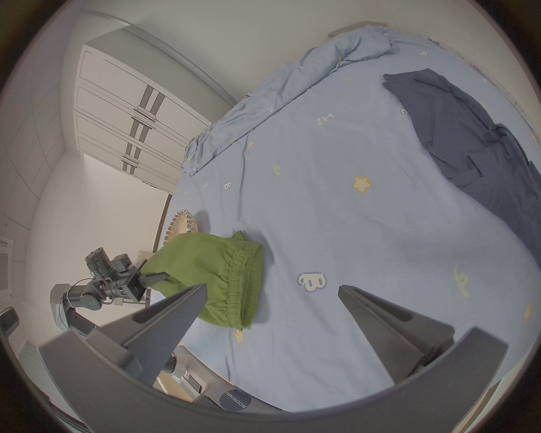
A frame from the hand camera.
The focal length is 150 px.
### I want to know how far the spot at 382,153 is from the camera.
about 22.8 centimetres

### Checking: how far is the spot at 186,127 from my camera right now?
about 111.5 centimetres

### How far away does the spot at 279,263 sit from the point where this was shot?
about 29.2 centimetres

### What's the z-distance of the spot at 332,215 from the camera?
about 26.0 centimetres

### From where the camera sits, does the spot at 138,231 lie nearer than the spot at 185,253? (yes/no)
no

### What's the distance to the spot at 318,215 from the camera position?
about 27.7 centimetres

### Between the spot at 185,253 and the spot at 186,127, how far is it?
about 137.2 centimetres

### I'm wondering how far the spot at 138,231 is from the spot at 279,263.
about 373.9 centimetres

